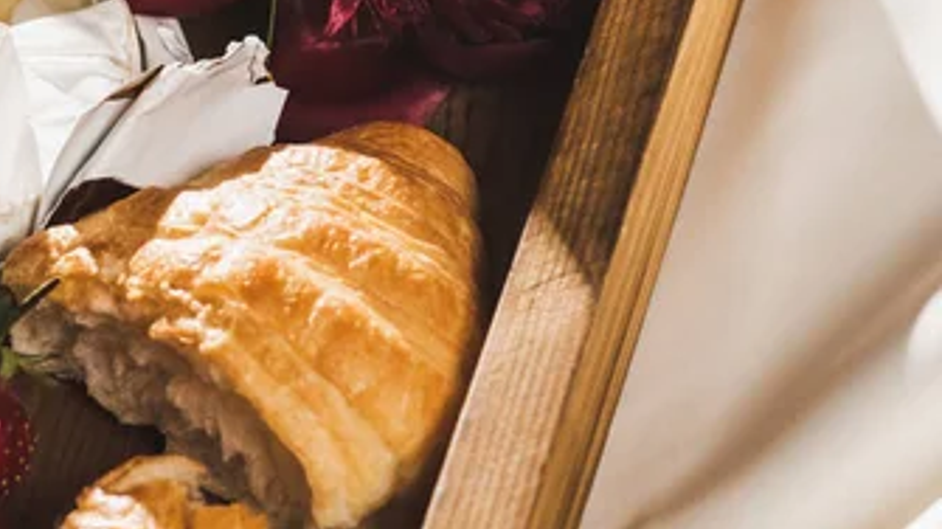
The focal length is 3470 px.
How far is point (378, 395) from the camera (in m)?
0.624
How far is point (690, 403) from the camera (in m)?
0.725
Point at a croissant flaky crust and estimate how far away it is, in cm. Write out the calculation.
Pixel: (282, 327)
Edges: (18, 249), (462, 378)
Size in pixels = sqrt((462 - 18)^2 + (378 - 249)^2) = 462 px
True size ≈ 8.5 cm
Depth = focal length * true size / size in pixels = 3470 * 8.5 / 462 = 63.8 cm
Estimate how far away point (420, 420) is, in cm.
62.6
